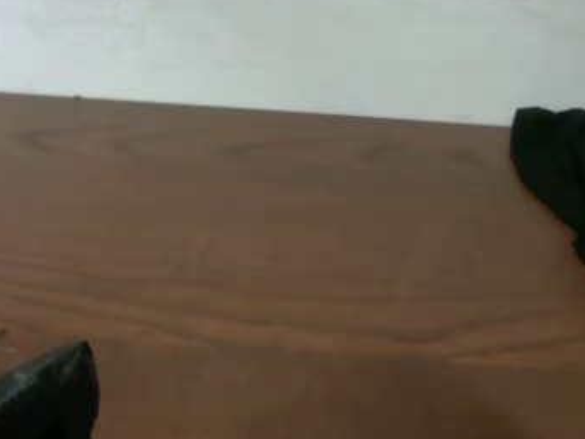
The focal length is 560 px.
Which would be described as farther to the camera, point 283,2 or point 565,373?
point 283,2

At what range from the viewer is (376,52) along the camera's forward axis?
56.6 cm

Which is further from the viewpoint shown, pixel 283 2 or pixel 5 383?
pixel 283 2

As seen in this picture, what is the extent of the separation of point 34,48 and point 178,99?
0.158 metres

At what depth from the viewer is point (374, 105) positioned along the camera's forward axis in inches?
23.50

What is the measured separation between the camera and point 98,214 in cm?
45.2

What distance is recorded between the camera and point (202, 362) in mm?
325

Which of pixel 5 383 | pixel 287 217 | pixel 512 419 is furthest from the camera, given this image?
pixel 287 217

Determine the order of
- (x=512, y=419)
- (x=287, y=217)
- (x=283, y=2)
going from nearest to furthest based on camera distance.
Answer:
(x=512, y=419), (x=287, y=217), (x=283, y=2)

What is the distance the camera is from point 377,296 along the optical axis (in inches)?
14.41

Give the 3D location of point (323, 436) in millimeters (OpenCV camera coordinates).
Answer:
(16, 107, 282)

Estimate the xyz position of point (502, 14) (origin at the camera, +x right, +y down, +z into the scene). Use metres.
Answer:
(0.211, -0.206, 0.522)

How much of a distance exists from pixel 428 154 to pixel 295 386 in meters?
0.306

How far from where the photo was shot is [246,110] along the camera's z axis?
2.039 feet

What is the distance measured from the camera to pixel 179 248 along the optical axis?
1.352 ft

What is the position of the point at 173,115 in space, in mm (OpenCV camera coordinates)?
(-125, -113, 611)

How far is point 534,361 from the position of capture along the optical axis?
0.316 metres

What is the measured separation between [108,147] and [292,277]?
0.258 meters

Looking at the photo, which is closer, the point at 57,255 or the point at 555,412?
the point at 555,412

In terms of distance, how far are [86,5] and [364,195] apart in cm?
36.0

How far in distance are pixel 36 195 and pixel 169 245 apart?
13.5cm

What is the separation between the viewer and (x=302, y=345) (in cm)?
33.2

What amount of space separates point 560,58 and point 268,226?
35.6 centimetres
